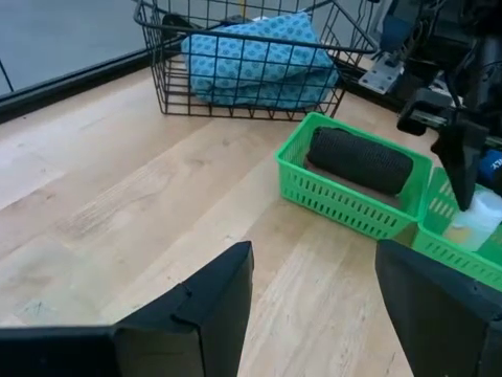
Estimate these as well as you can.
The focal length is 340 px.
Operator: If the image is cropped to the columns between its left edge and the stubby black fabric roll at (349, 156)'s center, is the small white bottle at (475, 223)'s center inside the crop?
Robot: no
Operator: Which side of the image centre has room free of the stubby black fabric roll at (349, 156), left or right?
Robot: left
